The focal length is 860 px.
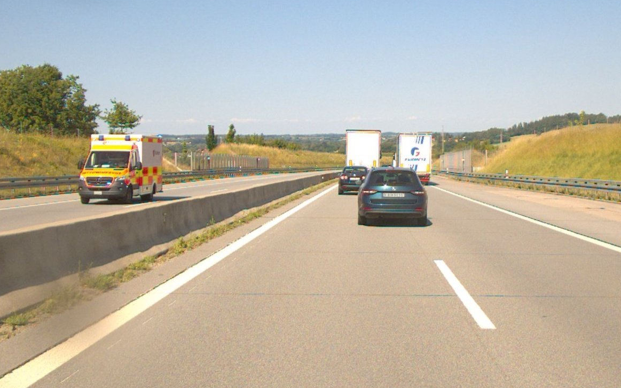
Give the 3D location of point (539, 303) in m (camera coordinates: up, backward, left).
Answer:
(-1.18, -9.56, -2.56)

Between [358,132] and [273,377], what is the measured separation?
57764mm

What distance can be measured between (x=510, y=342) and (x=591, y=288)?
12.3ft

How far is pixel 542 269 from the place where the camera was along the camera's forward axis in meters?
12.8

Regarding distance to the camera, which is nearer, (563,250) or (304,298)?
(304,298)

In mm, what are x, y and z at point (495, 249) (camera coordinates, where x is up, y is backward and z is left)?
(-990, -15934, -3459)

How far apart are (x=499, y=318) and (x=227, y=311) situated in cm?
283

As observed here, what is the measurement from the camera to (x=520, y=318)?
8.64 m

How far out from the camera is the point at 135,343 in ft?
24.8

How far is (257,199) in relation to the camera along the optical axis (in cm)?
2847

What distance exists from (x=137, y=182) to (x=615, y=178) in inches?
975

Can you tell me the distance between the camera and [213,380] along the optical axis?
20.7ft

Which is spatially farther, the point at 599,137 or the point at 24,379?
the point at 599,137

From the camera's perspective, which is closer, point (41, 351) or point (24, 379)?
point (24, 379)

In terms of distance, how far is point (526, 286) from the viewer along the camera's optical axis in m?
10.9

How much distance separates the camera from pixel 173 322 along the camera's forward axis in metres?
8.59

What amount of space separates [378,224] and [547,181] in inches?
1248

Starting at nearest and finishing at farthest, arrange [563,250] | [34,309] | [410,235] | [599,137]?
[34,309]
[563,250]
[410,235]
[599,137]

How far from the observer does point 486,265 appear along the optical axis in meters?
13.2

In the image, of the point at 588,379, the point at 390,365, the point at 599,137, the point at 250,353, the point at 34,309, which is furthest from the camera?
the point at 599,137

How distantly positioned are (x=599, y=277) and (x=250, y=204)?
15.9 m

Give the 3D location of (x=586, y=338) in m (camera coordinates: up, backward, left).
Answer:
(-1.24, -7.57, -2.46)

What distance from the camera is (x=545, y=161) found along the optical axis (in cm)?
6496
